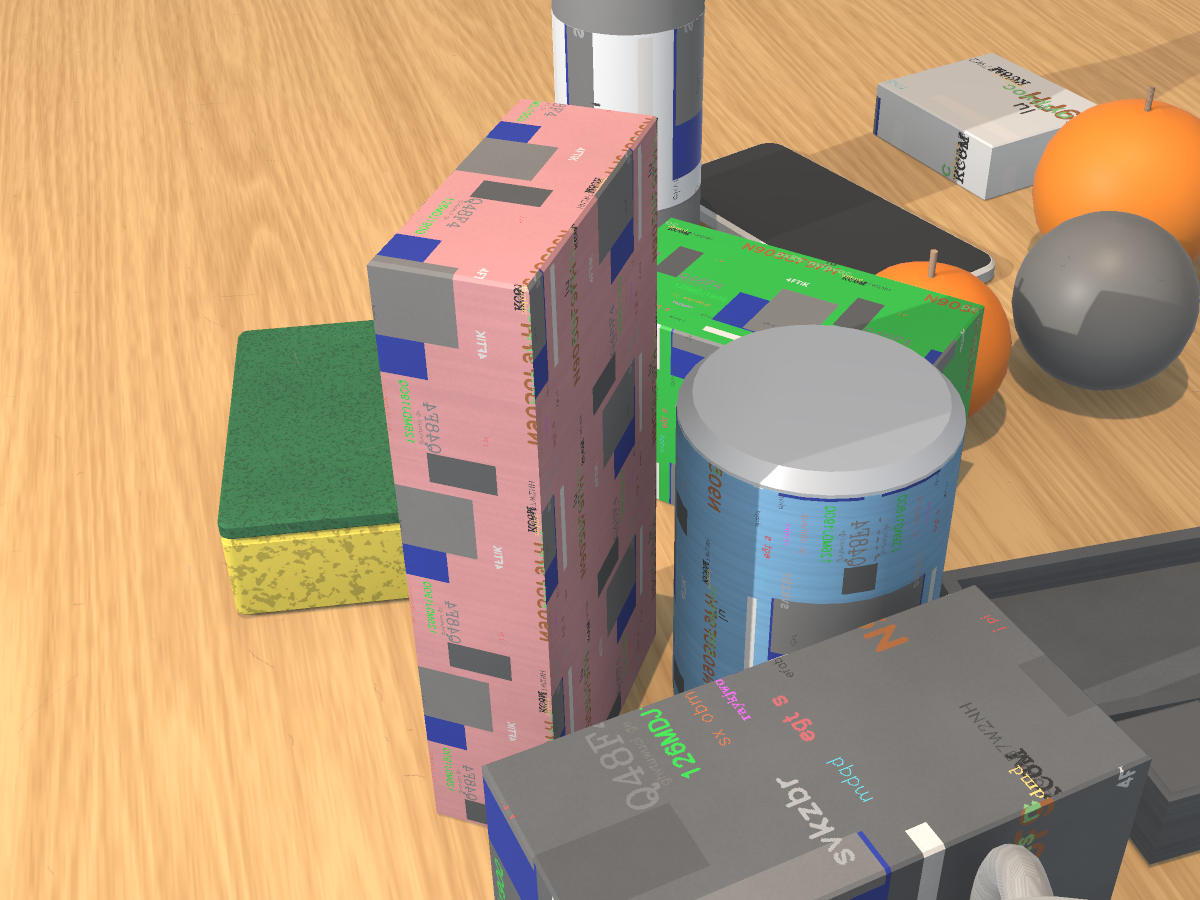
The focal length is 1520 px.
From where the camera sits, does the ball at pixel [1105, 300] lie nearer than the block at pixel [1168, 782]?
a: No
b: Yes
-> a
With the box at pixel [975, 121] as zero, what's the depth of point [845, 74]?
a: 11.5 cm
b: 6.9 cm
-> a
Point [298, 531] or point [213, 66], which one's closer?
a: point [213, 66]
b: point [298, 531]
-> b
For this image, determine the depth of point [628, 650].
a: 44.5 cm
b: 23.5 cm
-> a
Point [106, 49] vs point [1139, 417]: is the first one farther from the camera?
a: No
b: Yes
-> b
